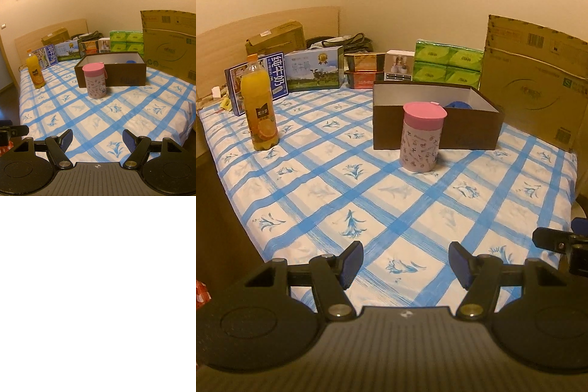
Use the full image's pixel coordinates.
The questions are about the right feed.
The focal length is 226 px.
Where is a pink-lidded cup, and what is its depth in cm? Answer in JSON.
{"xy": [423, 137], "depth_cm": 43.4}
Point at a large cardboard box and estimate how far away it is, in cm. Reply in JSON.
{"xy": [536, 87], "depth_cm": 58.5}
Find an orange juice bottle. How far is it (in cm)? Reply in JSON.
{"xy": [259, 106], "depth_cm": 45.1}
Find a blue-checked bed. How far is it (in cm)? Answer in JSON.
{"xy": [382, 196], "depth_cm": 42.1}
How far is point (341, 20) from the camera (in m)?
1.479
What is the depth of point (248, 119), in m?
0.463
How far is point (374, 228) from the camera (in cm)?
36.4
